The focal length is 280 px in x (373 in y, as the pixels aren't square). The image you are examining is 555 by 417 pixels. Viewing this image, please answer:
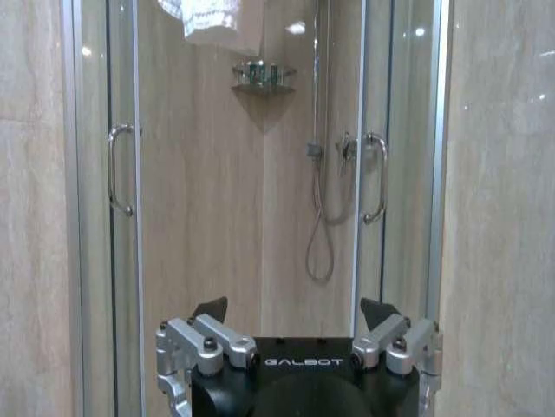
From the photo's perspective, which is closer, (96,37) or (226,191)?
(96,37)

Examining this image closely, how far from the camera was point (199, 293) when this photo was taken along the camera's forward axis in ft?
4.112

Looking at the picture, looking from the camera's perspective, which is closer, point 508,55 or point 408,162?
point 508,55

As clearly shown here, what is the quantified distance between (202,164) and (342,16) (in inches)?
29.78

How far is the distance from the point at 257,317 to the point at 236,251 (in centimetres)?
30.4

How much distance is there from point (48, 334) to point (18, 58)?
631 millimetres

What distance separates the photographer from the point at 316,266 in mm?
1262

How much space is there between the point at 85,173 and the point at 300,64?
0.940 m

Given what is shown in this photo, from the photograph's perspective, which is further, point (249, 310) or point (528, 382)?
point (249, 310)

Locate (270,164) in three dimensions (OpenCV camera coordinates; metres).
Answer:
(-0.053, -0.198, 1.469)

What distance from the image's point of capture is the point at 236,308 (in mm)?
1404

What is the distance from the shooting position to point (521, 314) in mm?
775

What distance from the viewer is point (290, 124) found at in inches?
53.95

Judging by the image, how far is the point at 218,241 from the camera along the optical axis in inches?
52.19

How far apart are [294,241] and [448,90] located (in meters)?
0.766

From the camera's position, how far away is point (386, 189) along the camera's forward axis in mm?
637

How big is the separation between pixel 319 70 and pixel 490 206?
2.514 ft

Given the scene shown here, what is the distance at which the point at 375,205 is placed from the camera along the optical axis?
106.6 centimetres

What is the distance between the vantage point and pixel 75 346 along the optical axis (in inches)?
35.79

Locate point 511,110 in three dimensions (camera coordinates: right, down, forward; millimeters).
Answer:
(636, -217, 773)

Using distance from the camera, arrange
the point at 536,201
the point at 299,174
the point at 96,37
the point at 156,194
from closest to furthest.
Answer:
the point at 536,201 < the point at 96,37 < the point at 156,194 < the point at 299,174

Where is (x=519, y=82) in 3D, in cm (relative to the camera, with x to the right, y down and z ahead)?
(64.8, -26.9, 75.9)

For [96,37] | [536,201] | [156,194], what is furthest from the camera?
[156,194]
